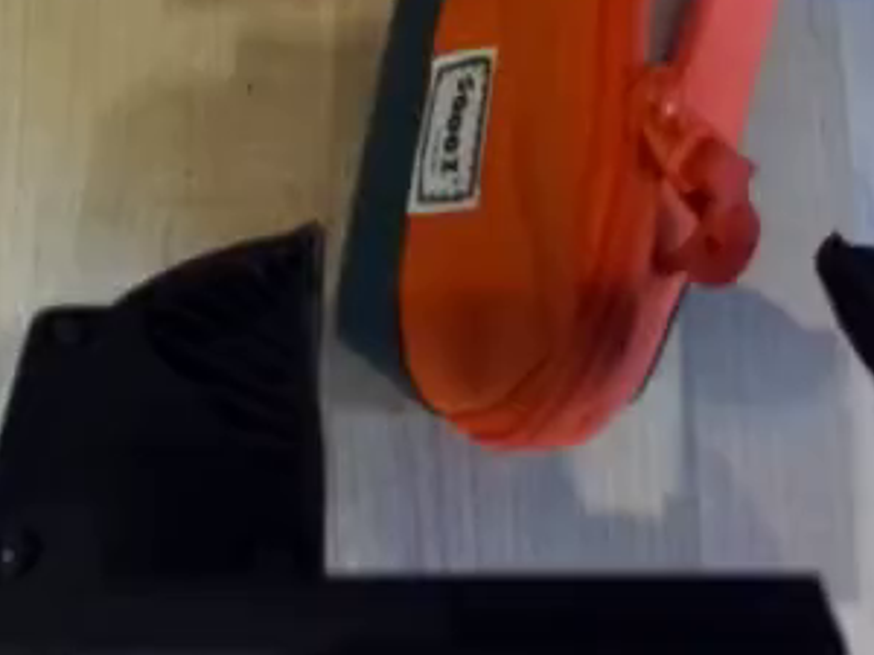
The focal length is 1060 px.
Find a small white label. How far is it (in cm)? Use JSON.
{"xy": [447, 173], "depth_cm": 23.2}
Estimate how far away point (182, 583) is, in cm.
10.0
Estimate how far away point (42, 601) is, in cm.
10.1
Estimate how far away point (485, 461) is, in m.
0.264
